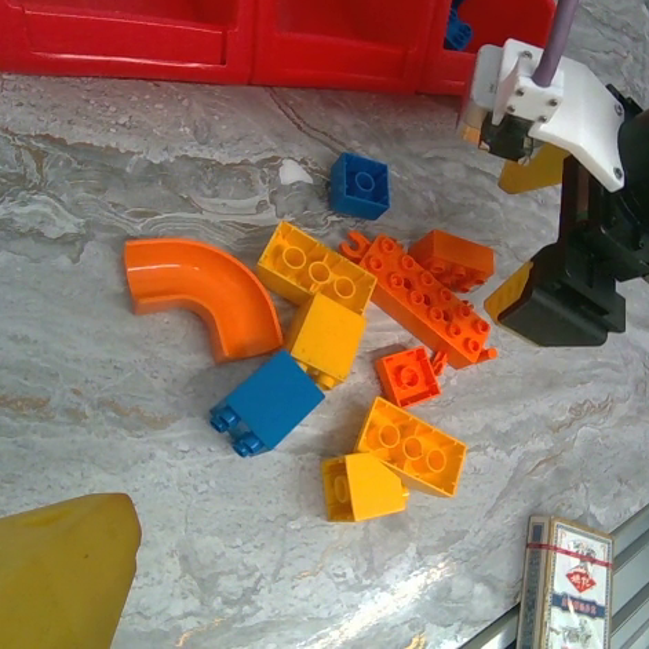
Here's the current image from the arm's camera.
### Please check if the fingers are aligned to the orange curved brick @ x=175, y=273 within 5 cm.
no

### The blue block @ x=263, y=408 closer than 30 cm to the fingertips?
yes

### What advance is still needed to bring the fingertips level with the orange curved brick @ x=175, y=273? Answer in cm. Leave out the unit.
18

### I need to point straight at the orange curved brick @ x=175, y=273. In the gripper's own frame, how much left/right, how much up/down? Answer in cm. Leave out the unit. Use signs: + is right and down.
(-11, 2)

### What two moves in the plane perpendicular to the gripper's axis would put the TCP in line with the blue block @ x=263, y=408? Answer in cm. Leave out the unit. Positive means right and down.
(-6, 7)

